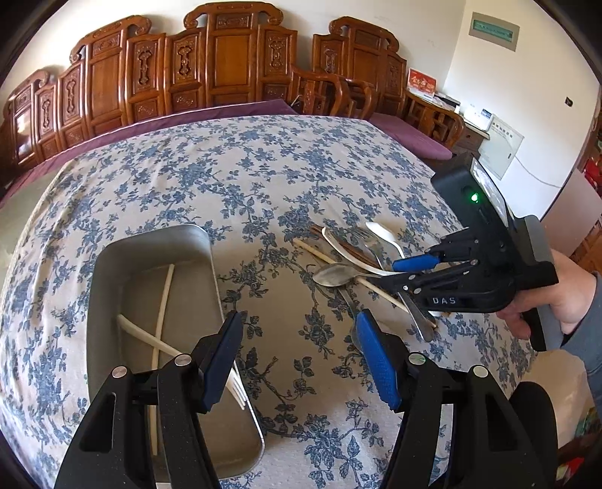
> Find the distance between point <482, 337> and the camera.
22 centimeters
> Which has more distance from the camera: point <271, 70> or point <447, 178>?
Point <271, 70>
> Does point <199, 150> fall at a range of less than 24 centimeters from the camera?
No
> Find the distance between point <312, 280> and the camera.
25 centimeters
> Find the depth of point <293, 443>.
14 centimeters
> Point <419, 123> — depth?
118 centimeters
